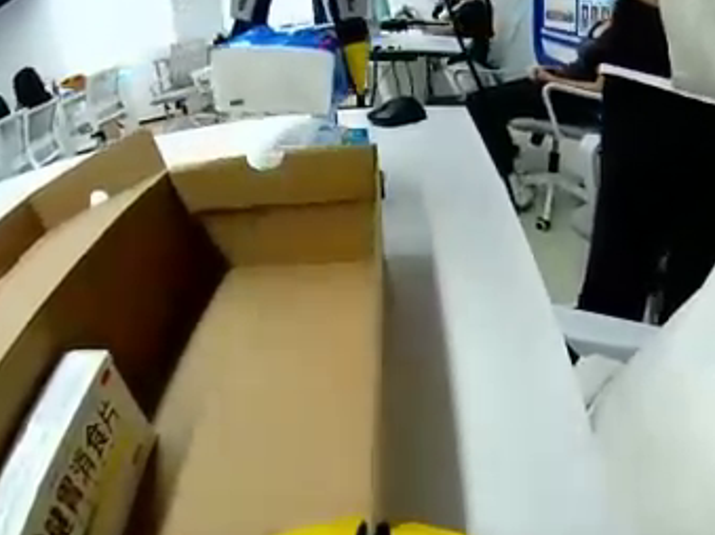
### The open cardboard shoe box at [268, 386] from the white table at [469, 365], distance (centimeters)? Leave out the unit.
11.5

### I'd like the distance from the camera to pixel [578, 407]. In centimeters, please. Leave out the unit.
21.1

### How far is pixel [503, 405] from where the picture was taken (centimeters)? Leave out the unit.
21.9

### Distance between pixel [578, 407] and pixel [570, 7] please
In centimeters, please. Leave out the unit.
346.8

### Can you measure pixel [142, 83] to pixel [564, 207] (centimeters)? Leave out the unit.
419.6

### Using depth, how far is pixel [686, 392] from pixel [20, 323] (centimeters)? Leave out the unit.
33.9

